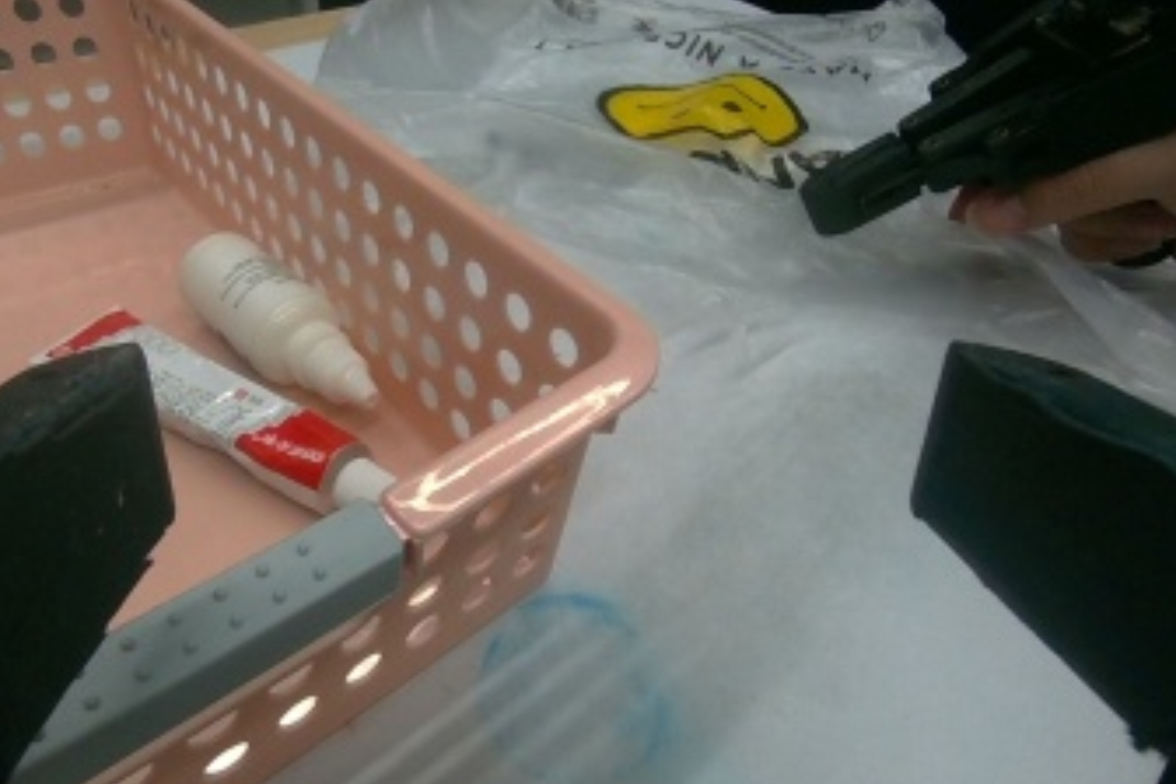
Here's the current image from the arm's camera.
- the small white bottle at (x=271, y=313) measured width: 29 mm.
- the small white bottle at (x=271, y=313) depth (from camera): 225 mm.
